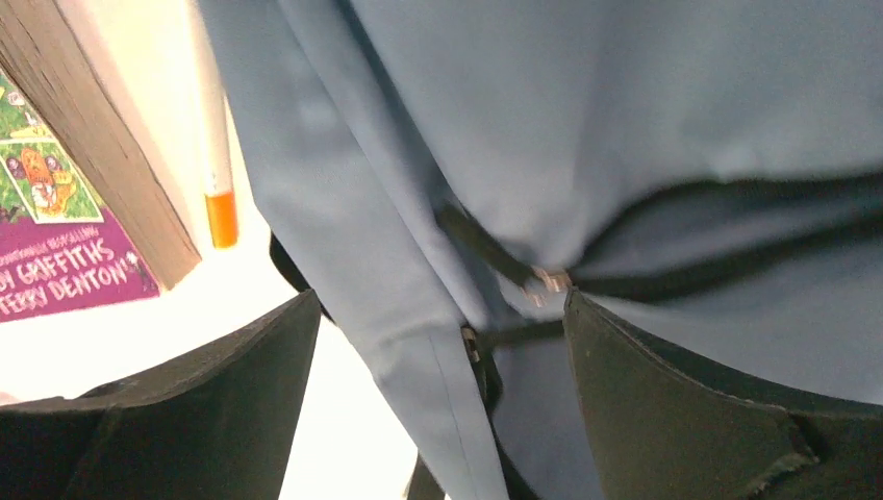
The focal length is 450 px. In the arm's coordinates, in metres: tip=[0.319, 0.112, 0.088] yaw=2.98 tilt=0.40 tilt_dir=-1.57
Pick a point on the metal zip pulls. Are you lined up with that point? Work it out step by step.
Metal zip pulls: at (548, 278)
Spot straight below the gripper: (448, 242)
Offset right in the picture ≈ 0.043 m
Offset up in the picture ≈ -0.014 m
Picture right, in the arm's axes = (cos(yaw), sin(yaw)) = (cos(2.98), sin(2.98)) = (-0.987, 0.161)
Picture up, in the arm's axes = (-sin(yaw), cos(yaw)) = (-0.161, -0.987)
Move = offset right × picture right + offset up × picture up = 0.043 × (-0.987, 0.161) + (-0.014) × (-0.161, -0.987) = (-0.040, 0.021) m
New position = tip + move = (0.319, 0.112) + (-0.040, 0.021) = (0.279, 0.133) m
Distance to move = √((-0.040)² + 0.021²) = 0.045 m
Lined up (within 0.02 m)? 0.045 ≥ 0.02, so no
